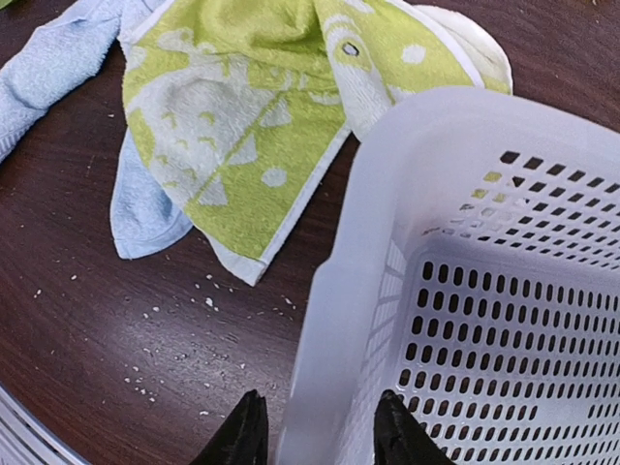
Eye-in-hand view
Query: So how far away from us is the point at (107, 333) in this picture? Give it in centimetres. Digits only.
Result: 19.5
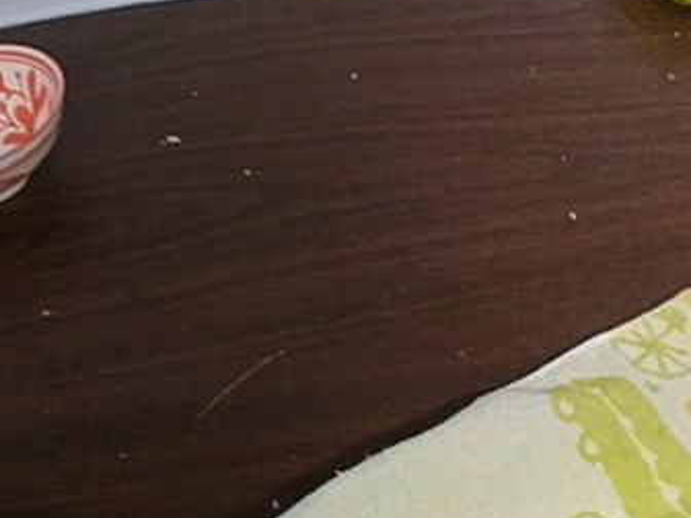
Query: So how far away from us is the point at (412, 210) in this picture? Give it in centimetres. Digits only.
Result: 40.0
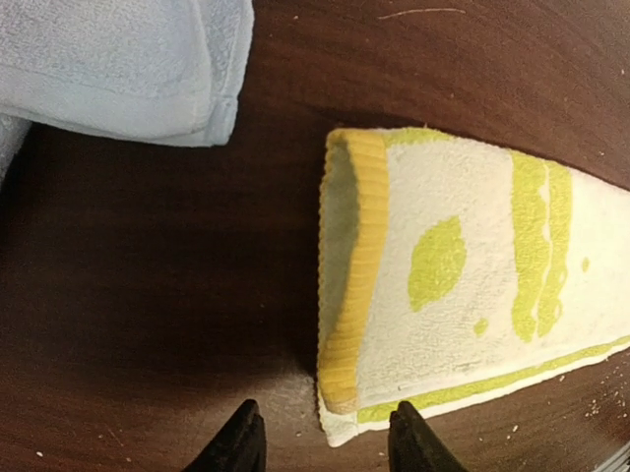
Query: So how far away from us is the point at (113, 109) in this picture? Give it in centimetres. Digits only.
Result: 8.8
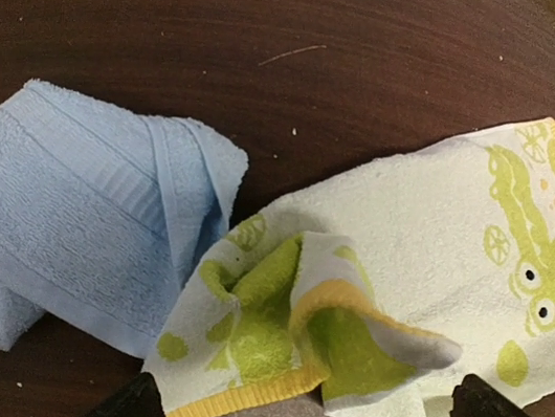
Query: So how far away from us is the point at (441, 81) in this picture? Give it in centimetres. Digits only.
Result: 26.0
